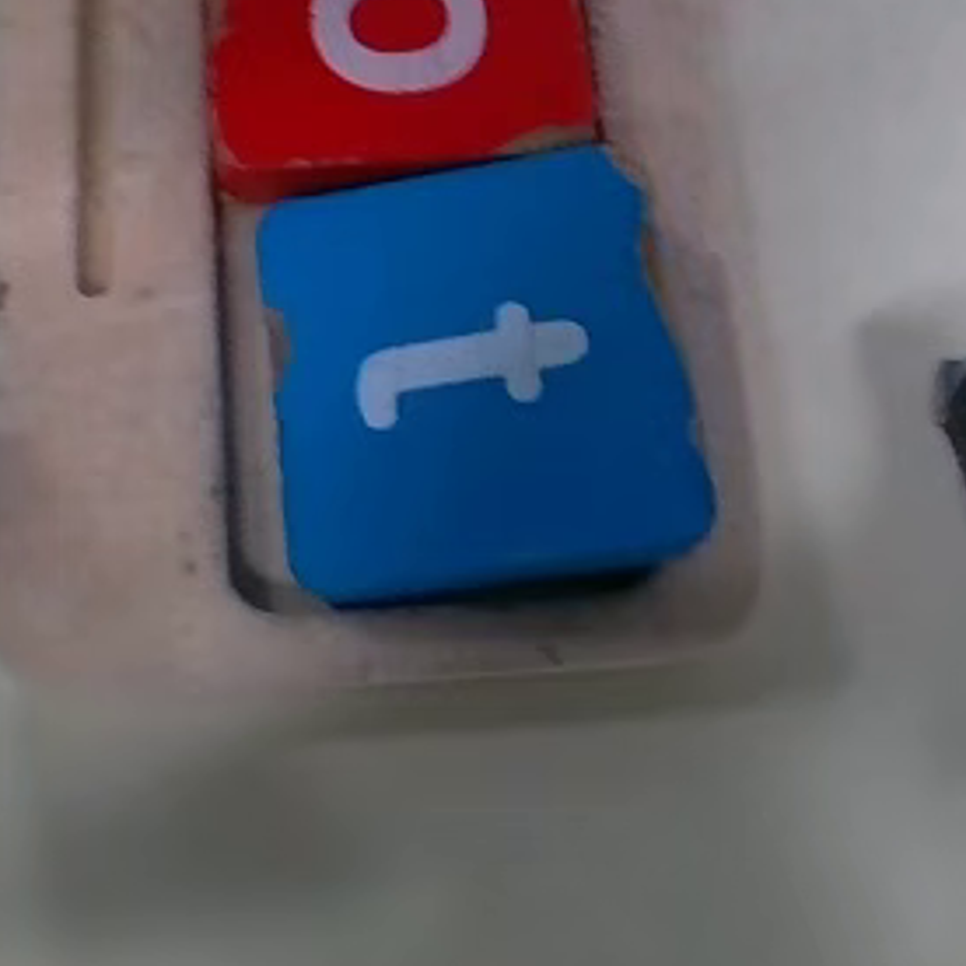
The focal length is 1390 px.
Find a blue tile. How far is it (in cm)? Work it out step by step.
Pixel: (488, 393)
Edges: (442, 178), (511, 581)
Size in the image = √((511 − 442)² + (581 − 178)²) = 409 px
True size ≈ 3.0 cm
Depth = focal length × true size ÷ size in the image = 1390 × 3.0 ÷ 409 = 10.2 cm
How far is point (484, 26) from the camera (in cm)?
11.1
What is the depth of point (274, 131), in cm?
10.9
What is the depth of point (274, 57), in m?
0.111
